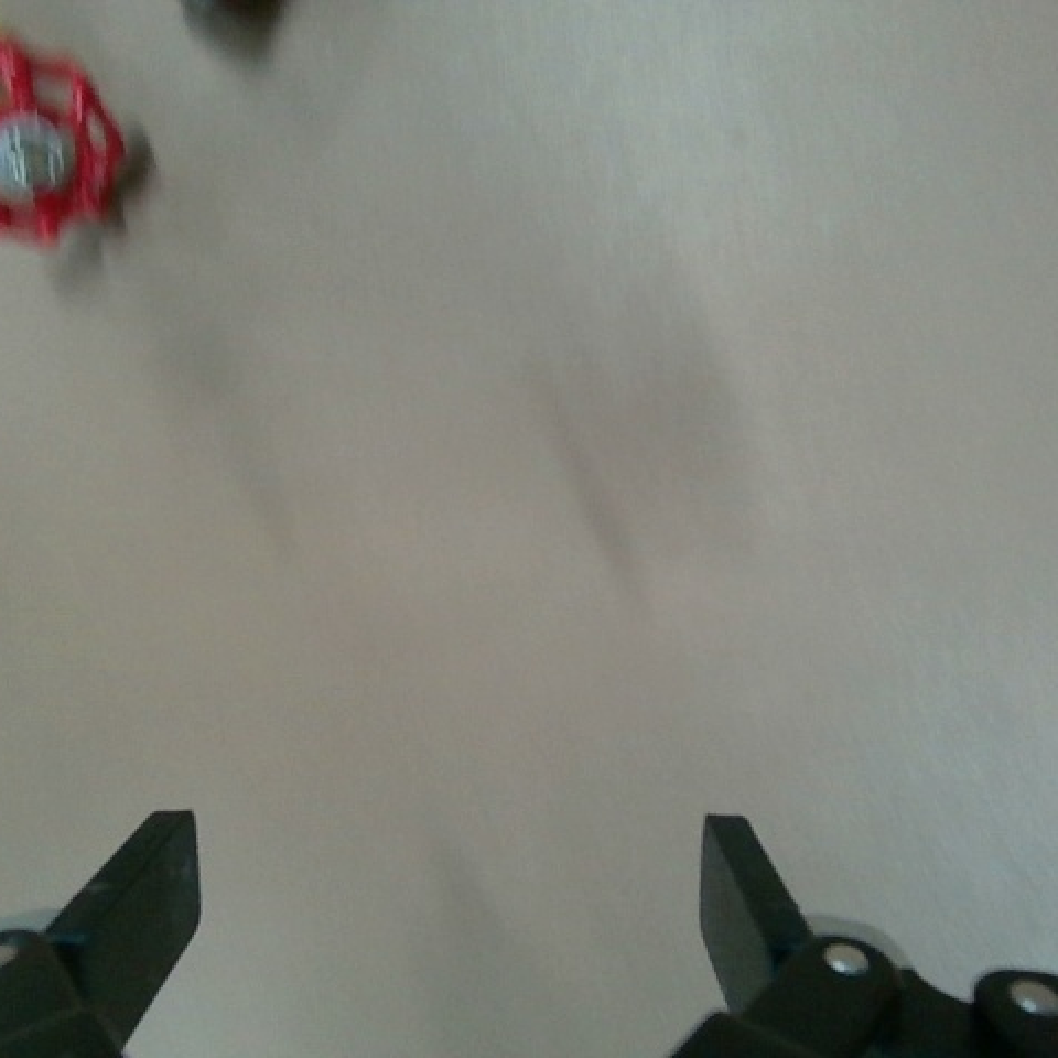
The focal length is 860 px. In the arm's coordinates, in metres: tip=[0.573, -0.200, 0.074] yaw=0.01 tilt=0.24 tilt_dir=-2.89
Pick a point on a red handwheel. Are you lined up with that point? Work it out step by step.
Red handwheel: at (14, 144)
Going straight down, the gripper lands at: (531, 719)
Gap right in the image ≈ -0.123 m
Gap up in the image ≈ 0.155 m
Image right, in the arm's axes = (cos(yaw), sin(yaw)) = (cos(0.01), sin(0.01)) = (1.000, 0.010)
Image up, in the arm's axes = (-sin(yaw), cos(yaw)) = (-0.010, 1.000)
Move = gap right * image right + gap up * image up = -0.123 * (1.000, 0.010) + 0.155 * (-0.010, 1.000) = (-0.125, 0.154) m
Target = tip + move = (0.573, -0.200) + (-0.125, 0.154) = (0.448, -0.046) m
Distance to move = sqrt((-0.125)^2 + 0.154^2) = 0.198 m
Lined up (within 0.02 m)? 0.198 >= 0.02, so no
